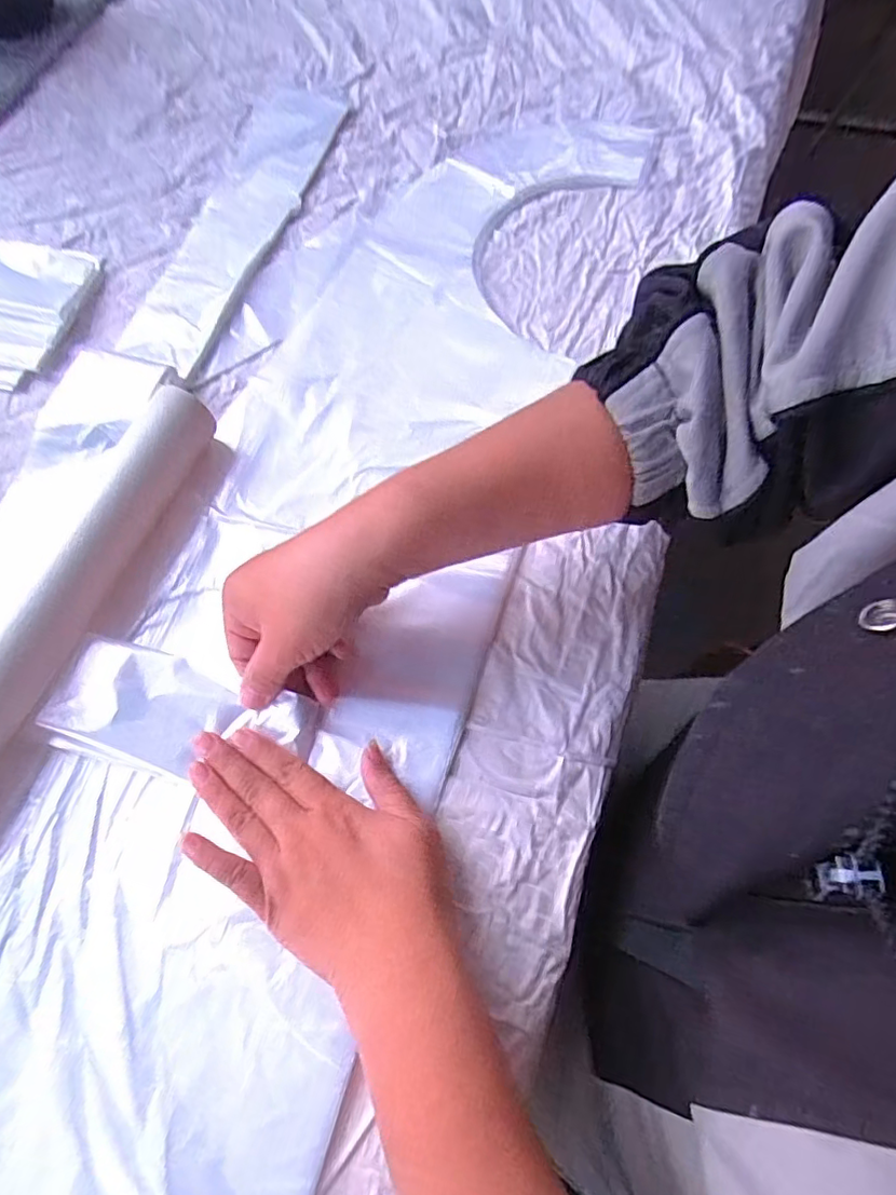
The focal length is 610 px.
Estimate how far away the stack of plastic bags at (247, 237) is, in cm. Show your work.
Edges: (317, 93), (155, 365)
Actual size ~ 23.9 cm
Apparent size = sqrt((317 - 155)**2 + (365 - 93)**2) = 317 px
Distance = focal length * actual size / apparent size = 610 * 23.9 / 317 = 46.0 cm
